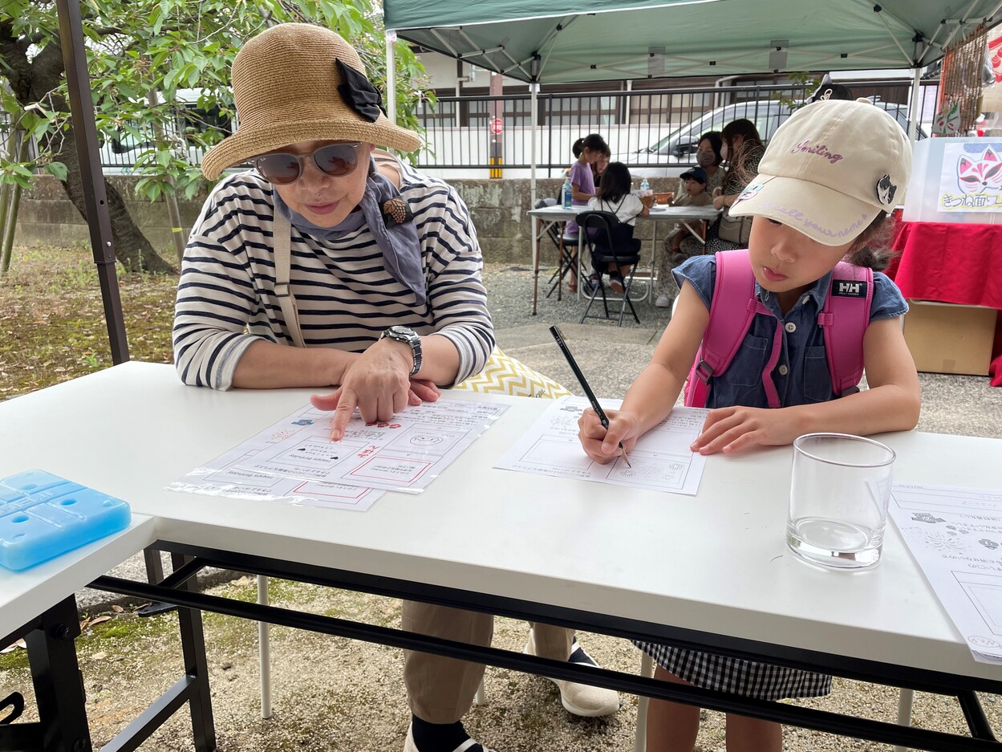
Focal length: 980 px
Any idea how wide the pink backpack is? Give it in m. Answer in JSON.

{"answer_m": 0.23}

Can u tell how long the paper with japanese text seen at 381,447 is
Give it in m. Answer in JSON.

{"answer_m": 0.32}

the white baseball cap, width
Give it in m. Answer in JSON.

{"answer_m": 0.17}

